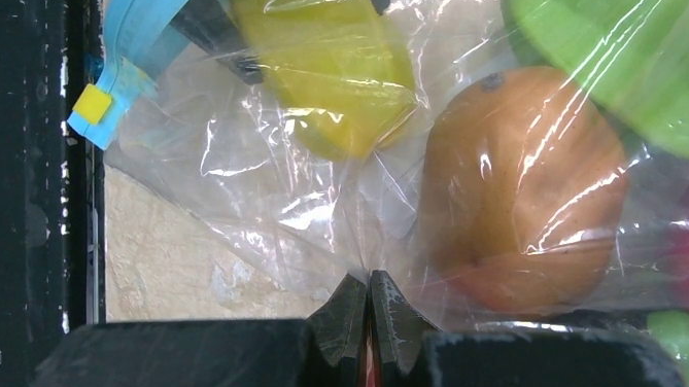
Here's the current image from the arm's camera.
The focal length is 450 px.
To grasp the brown fruit, the gripper must open about 5.9 centimetres.
The camera's distance to the brown fruit comes out to 12.7 centimetres.
